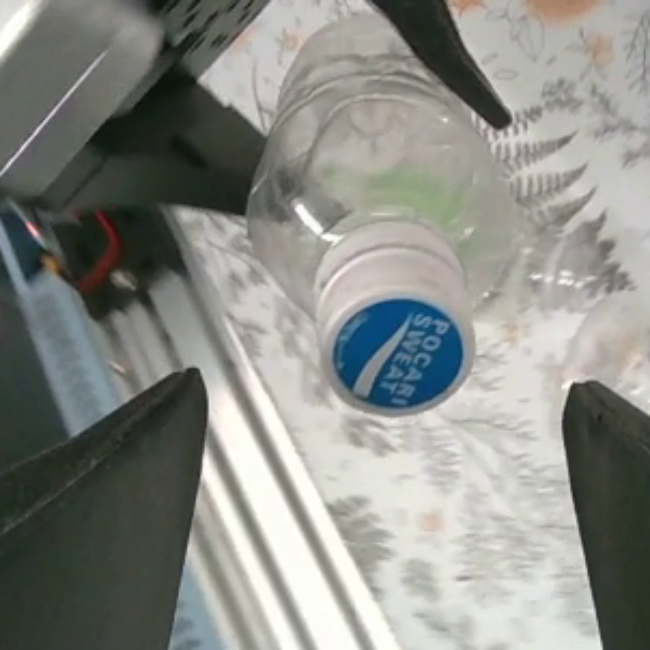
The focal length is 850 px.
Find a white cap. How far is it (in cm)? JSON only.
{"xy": [392, 313], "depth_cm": 15.3}
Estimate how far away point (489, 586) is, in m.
0.393
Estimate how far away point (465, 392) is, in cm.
41.5
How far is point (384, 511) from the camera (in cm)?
42.1
